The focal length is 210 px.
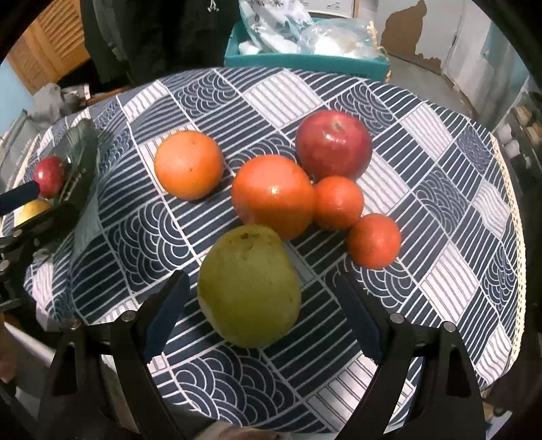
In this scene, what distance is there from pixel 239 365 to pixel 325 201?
0.458 ft

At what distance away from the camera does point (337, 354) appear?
12.9 centimetres

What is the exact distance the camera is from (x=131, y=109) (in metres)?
0.24

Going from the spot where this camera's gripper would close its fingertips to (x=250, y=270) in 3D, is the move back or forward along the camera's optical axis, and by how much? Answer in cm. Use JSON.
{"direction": "back", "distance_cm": 3.0}

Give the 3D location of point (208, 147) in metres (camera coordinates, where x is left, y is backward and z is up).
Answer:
(0.044, -0.160, 0.059)

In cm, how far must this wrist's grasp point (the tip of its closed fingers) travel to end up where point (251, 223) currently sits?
4.0

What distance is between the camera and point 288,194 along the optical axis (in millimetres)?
133

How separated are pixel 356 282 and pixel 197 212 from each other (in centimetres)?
14.9

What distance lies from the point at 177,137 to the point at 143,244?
0.338 ft

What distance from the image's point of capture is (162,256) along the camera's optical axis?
0.17 meters

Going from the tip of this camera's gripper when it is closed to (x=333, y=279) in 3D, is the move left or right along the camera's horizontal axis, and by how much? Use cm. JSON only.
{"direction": "right", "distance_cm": 5.8}

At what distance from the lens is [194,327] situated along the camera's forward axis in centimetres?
14.8

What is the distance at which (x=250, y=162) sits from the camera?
5.83 inches

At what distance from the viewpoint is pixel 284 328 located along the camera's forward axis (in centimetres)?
10.2

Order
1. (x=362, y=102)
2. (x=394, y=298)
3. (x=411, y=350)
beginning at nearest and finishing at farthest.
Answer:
(x=411, y=350)
(x=394, y=298)
(x=362, y=102)

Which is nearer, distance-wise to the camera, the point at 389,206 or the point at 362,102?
the point at 389,206

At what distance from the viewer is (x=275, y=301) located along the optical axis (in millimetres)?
97

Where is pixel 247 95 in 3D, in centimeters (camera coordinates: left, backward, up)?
(1.9, -23.3, 15.8)

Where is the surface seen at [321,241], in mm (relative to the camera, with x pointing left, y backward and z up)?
(-51, -176, -20)

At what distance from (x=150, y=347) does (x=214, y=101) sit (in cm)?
26.7

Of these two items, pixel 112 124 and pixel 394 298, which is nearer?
pixel 394 298

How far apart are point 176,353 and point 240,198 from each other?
0.442 feet

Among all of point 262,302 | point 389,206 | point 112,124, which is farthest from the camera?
point 112,124

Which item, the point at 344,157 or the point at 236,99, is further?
the point at 236,99

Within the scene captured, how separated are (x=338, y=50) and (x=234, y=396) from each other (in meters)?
0.56

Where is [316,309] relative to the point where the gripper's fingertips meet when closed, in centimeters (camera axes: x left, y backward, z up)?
(-4.2, -2.2, -3.6)

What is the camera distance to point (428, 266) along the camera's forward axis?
15.5cm
